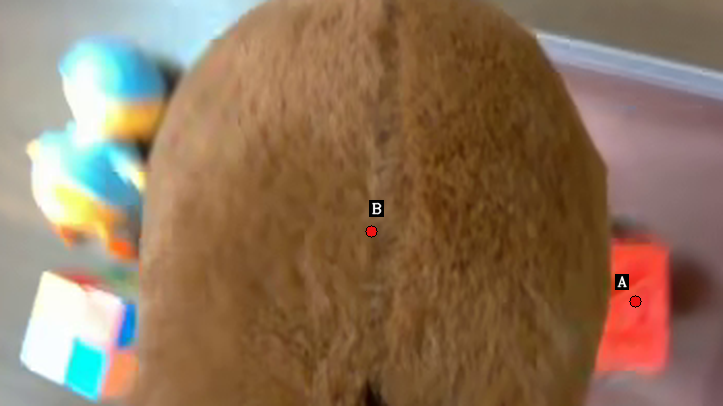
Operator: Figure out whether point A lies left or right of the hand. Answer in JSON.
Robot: {"estimate": "right"}
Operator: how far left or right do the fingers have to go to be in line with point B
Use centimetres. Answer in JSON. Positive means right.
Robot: {"right_cm": 0.1}
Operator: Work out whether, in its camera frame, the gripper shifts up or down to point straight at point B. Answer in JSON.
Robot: {"estimate": "up"}
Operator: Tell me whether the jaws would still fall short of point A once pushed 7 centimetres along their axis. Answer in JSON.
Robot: {"estimate": true}
